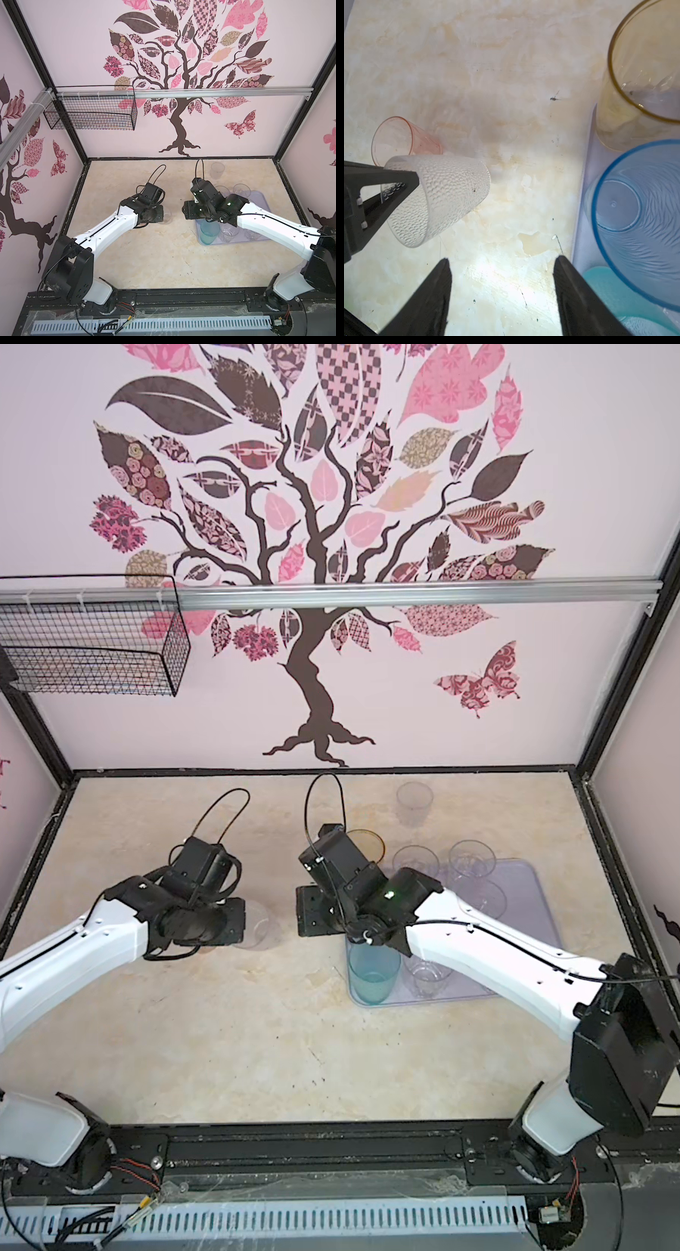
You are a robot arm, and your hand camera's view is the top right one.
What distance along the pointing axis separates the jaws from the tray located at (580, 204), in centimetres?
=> about 12.9 centimetres
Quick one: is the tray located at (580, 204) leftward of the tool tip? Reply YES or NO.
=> NO
